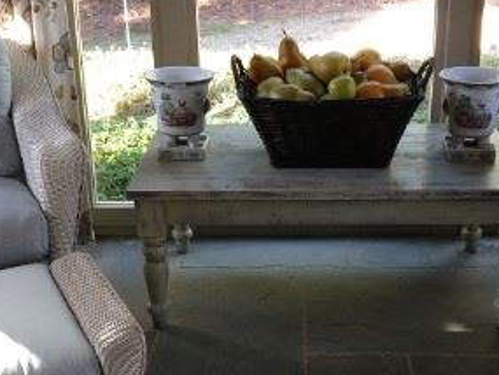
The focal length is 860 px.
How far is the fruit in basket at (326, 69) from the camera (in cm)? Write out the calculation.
Edge pixels: (308, 66), (350, 66)
Real span ~ 11.8 cm
Span in pixels = 350 - 308 = 42 px
Distance from the camera = focal length * real span / span in pixels = 860 * 11.8 / 42 = 241.6 cm
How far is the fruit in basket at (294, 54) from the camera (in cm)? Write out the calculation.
Edge pixels: (286, 33), (286, 70)
Real span ~ 10.3 cm
Span in pixels = 70 - 33 = 37 px
Distance from the camera = focal length * real span / span in pixels = 860 * 10.3 / 37 = 239.4 cm
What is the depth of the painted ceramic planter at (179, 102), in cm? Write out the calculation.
Edge pixels: (179, 66), (179, 138)
Real span ~ 20.8 cm
Span in pixels = 138 - 66 = 72 px
Distance from the camera = focal length * real span / span in pixels = 860 * 20.8 / 72 = 248.4 cm
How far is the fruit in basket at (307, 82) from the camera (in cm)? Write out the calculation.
Edge pixels: (286, 70), (324, 93)
Real span ~ 12.1 cm
Span in pixels = sqrt((324 - 286)**2 + (93 - 70)**2) = 44 px
Distance from the camera = focal length * real span / span in pixels = 860 * 12.1 / 44 = 236.5 cm
